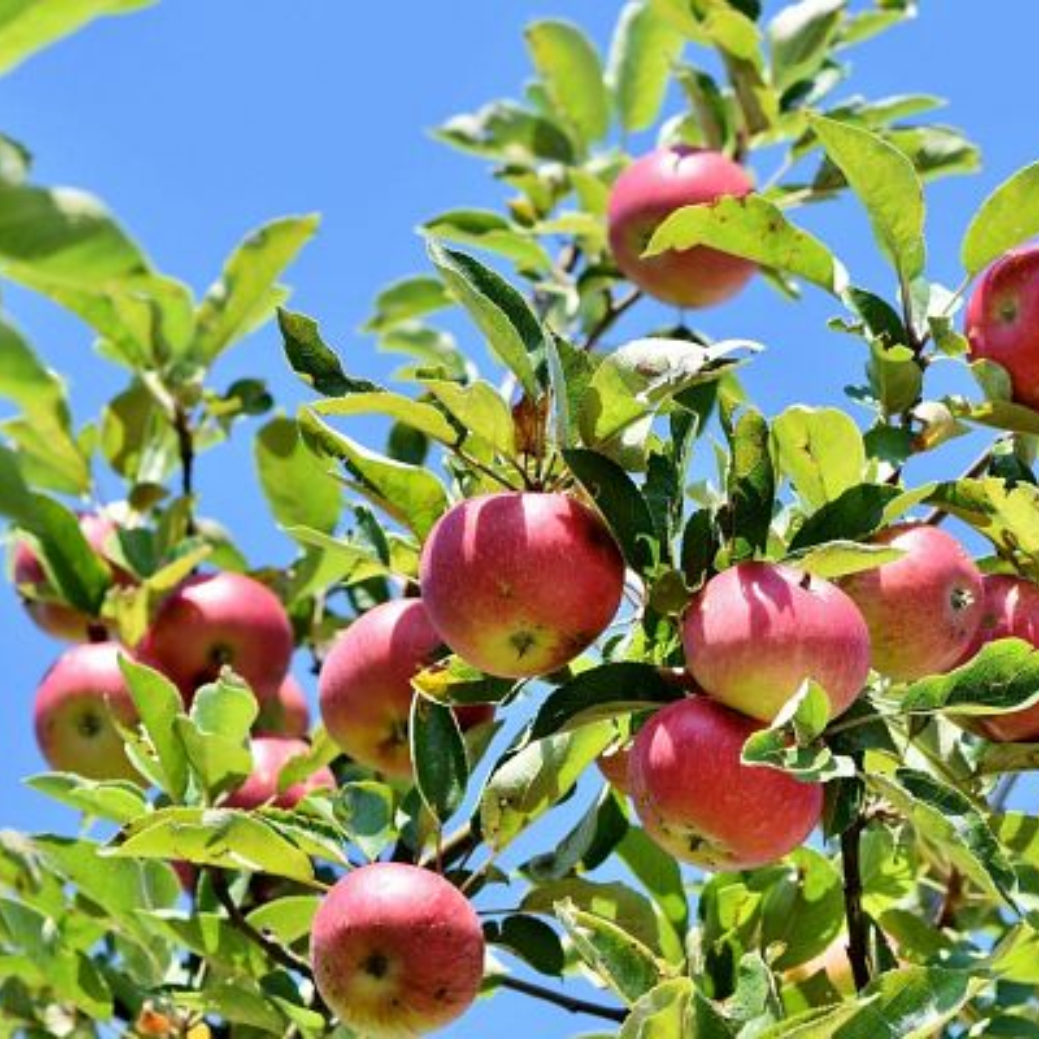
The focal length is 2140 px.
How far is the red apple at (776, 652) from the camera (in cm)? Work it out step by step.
Edge pixels: (681, 642), (871, 643)
Real size ≈ 18.7 cm
Size in pixels = sqrt((871 - 681)^2 + (643 - 642)^2) = 190 px
Distance from the camera = focal length * real size / size in pixels = 2140 * 18.7 / 190 = 210.6 cm
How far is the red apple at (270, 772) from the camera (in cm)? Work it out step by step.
Edge pixels: (235, 788), (332, 788)
Real size ≈ 13.8 cm
Size in pixels = 332 - 235 = 97 px
Distance from the camera = focal length * real size / size in pixels = 2140 * 13.8 / 97 = 304.5 cm
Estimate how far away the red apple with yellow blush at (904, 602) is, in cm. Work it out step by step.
Edge pixels: (910, 524), (910, 682)
Real size ≈ 17.1 cm
Size in pixels = 682 - 524 = 158 px
Distance from the camera = focal length * real size / size in pixels = 2140 * 17.1 / 158 = 231.6 cm
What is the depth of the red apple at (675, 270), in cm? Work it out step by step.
Edge pixels: (681, 146), (681, 308)
Real size ≈ 27.5 cm
Size in pixels = 308 - 146 = 162 px
Distance from the camera = focal length * real size / size in pixels = 2140 * 27.5 / 162 = 363.3 cm
